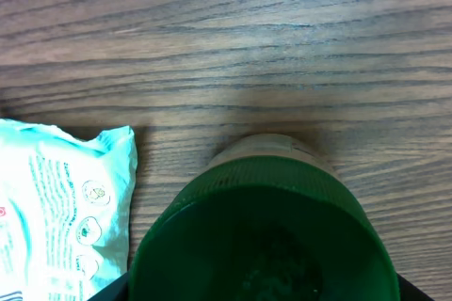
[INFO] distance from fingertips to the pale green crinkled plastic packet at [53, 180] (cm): 10.0
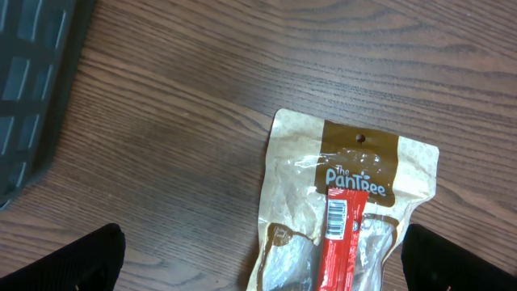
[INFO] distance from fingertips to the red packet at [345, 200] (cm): 13.8
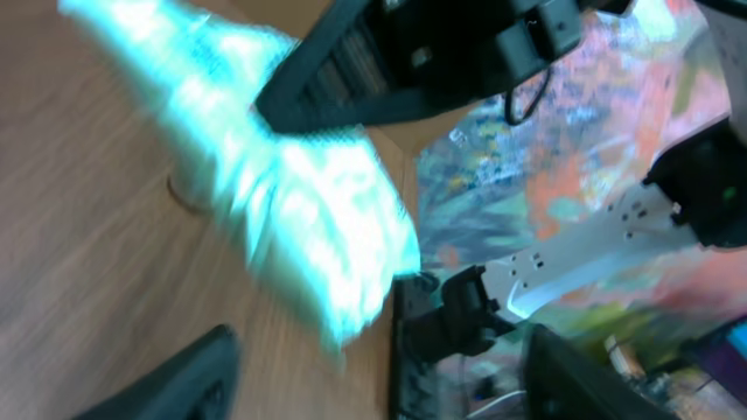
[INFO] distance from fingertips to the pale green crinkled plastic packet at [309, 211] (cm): 4.8
